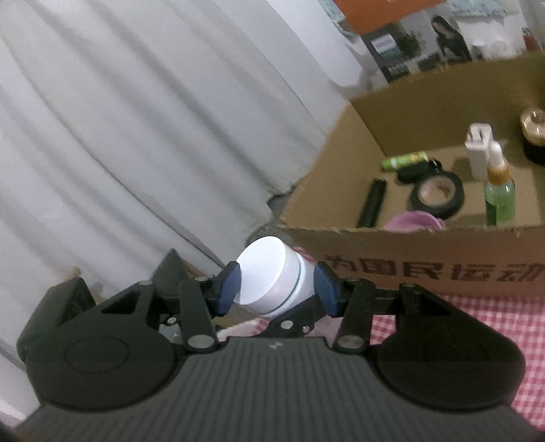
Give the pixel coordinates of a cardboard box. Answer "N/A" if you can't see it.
(426, 258)
